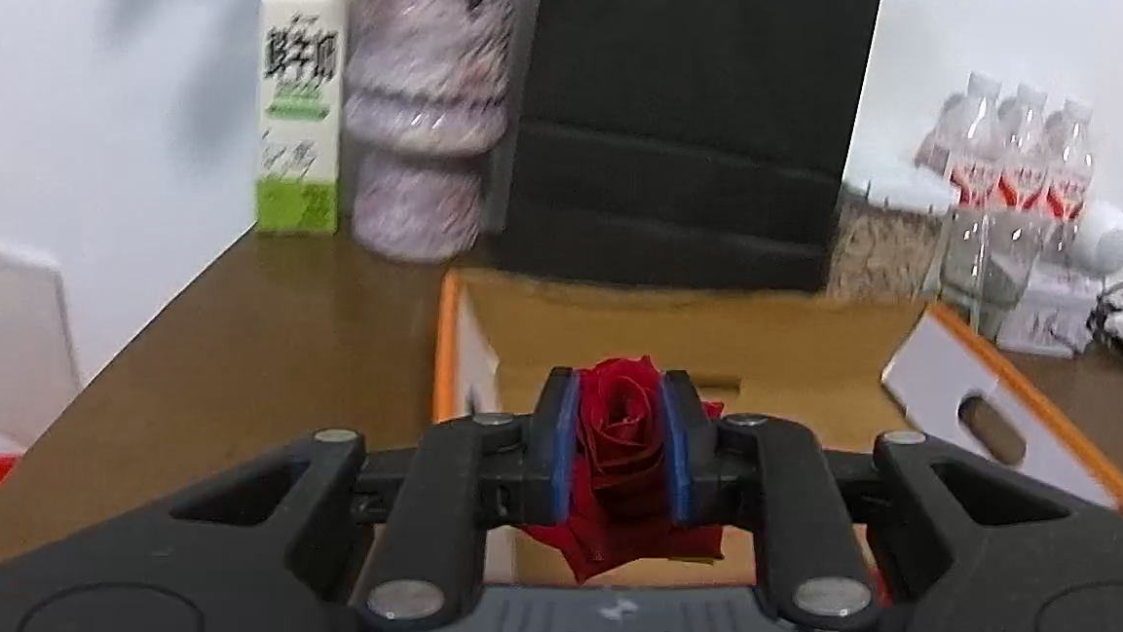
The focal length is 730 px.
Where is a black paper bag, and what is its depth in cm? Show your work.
Position in the image: (696, 83)
Opposite edges: (527, 63), (853, 127)
Apparent size = √((853 − 527)² + (127 − 63)²) = 332 px
Physical size ≈ 25.1 cm
Depth = focal length × physical size / apparent size = 730 × 25.1 / 332 = 55.2 cm
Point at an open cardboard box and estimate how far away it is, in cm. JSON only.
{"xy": [706, 336], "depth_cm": 45.6}
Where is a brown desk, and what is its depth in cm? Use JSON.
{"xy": [258, 336], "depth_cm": 42.9}
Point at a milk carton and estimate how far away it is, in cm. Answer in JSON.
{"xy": [302, 102], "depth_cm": 54.4}
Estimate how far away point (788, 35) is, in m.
0.522
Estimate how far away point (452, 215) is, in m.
0.575
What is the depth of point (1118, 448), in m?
0.443
